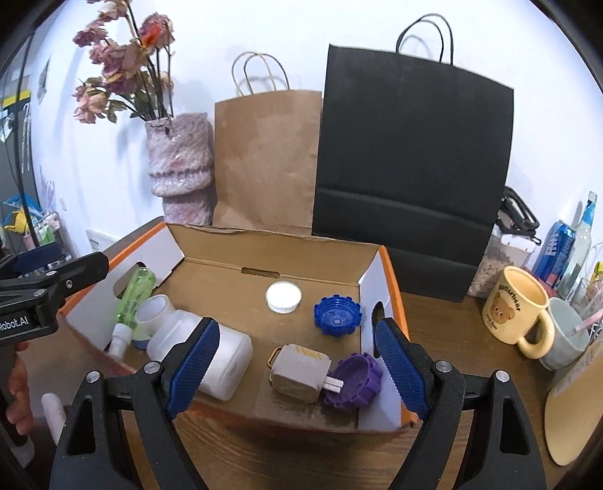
Question: For this image, determine the depth of the blue lid at (337, 314).
Answer: 9.5 inches

Question: How far is the green spray bottle at (134, 297) beyond the beige plug at (297, 371) as seen from the camera?
Answer: 1.9 inches

Question: From where the camera stands, is the purple lid at (356, 379) or the white lid at (283, 296) closer?
Answer: the purple lid

Question: How far is the white lid at (283, 296) located from the surface at (339, 432)?
Answer: 7.2 inches

Question: Distance from camera to the white plastic container at (222, 357): does it exceed 10 inches? Reply YES or NO.
Answer: NO

Question: which one is more distant the surface at (339, 432) or the black paper bag at (410, 158)
Answer: the black paper bag at (410, 158)

Question: Range to the surface at (230, 141)?
Answer: 13.7 inches

Question: Tell me the distance from the viewpoint to the surface at (339, 202).
Answer: 11.2 inches

